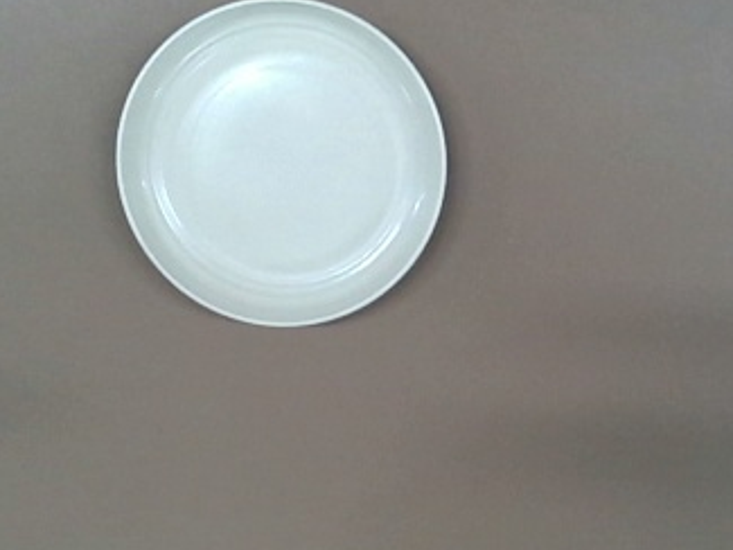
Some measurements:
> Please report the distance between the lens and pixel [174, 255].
55.1 centimetres.
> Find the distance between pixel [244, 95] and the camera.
53.9 centimetres.
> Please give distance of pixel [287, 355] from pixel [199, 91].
17.7 centimetres.
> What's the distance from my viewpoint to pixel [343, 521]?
60.0 centimetres.
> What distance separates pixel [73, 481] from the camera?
59.8 centimetres.
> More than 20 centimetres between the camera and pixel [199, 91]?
Yes.
